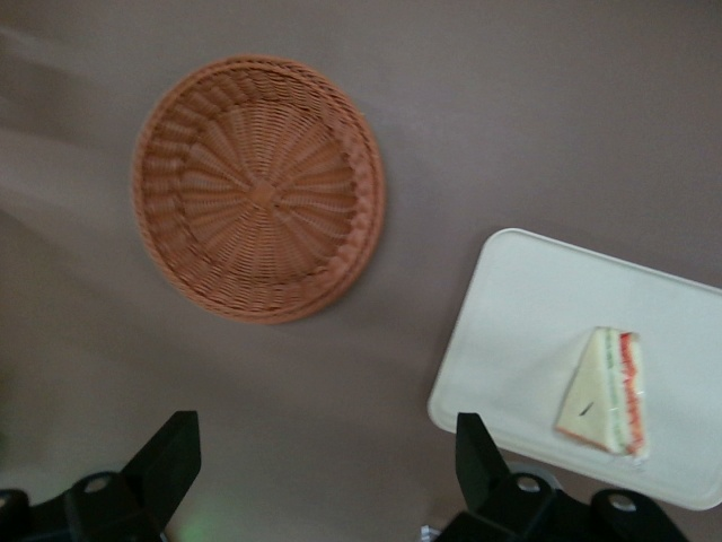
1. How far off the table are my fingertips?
about 38 cm
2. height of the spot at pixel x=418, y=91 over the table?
about 0 cm
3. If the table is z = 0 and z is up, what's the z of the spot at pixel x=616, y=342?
about 2 cm
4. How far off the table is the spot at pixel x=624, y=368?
about 4 cm
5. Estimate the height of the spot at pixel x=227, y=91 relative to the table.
about 3 cm
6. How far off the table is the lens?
about 53 cm
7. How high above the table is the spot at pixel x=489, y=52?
about 0 cm
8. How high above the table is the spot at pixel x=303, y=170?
about 2 cm
